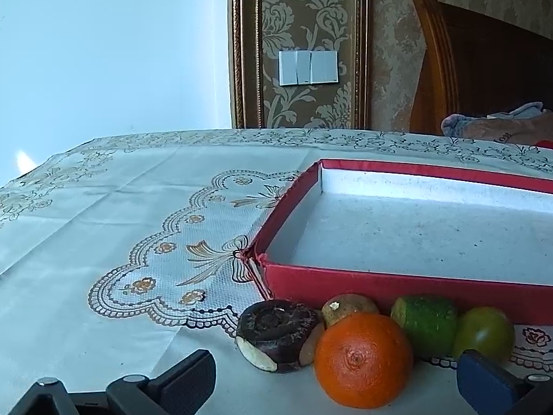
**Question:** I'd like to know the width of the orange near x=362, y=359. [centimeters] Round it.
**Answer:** Somewhere near 4 centimeters.

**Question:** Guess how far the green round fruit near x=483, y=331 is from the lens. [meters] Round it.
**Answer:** Its depth is about 0.18 meters.

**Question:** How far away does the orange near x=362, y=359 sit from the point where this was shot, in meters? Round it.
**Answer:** It's about 0.16 meters away.

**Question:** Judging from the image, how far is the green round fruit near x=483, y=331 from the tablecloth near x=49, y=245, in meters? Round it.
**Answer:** Approximately 0.36 meters.

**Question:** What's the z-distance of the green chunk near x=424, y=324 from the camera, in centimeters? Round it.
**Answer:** 19 centimeters from the camera.

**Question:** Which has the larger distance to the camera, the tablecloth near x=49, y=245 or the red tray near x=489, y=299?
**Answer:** The farther one is the tablecloth.

